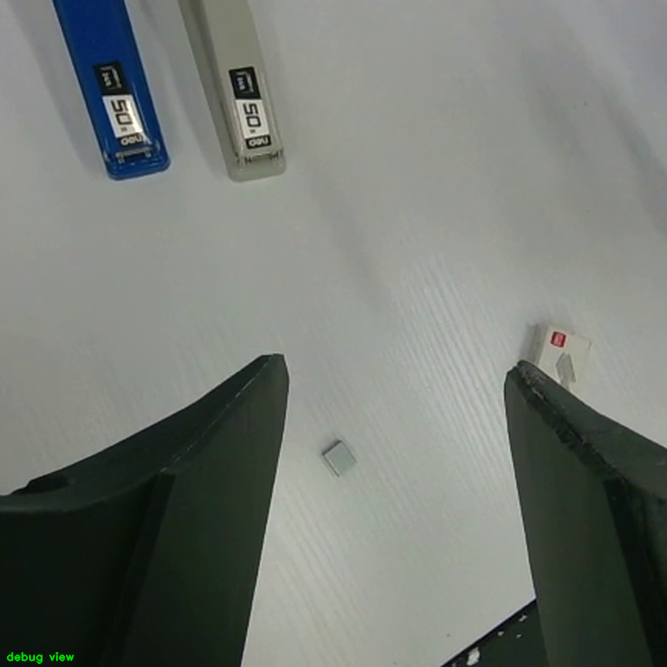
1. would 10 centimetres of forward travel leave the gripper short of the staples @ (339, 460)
No
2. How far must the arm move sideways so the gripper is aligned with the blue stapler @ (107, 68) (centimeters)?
13.8 centimetres to the left
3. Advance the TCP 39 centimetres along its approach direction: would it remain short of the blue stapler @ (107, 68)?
No
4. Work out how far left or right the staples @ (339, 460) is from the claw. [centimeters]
2.9 centimetres to the left
